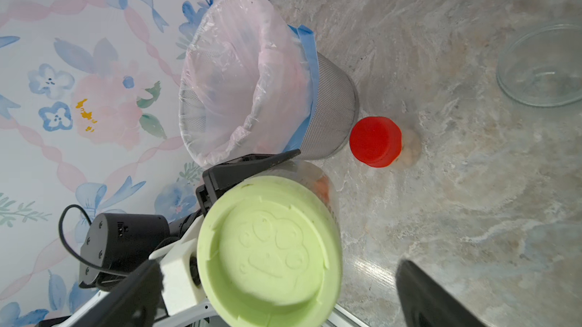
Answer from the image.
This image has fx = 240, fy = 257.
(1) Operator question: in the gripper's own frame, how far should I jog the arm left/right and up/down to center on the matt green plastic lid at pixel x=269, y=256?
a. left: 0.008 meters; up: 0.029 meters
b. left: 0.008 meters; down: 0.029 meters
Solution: b. left: 0.008 meters; down: 0.029 meters
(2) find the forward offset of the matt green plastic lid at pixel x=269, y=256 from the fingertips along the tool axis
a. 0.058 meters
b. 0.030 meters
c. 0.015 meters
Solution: b. 0.030 meters
